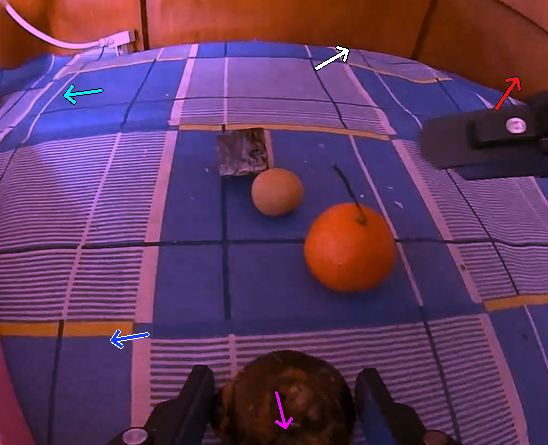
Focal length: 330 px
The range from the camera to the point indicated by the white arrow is 39.1 cm.
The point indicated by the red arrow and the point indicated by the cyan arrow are 70.0 cm apart.
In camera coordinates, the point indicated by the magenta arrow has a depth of 8.3 cm.
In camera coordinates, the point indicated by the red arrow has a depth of 45.4 cm.
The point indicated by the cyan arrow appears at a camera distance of 26.7 cm.
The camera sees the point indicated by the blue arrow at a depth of 12.1 cm.
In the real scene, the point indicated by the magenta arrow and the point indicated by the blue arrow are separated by 8.3 cm, point to point.
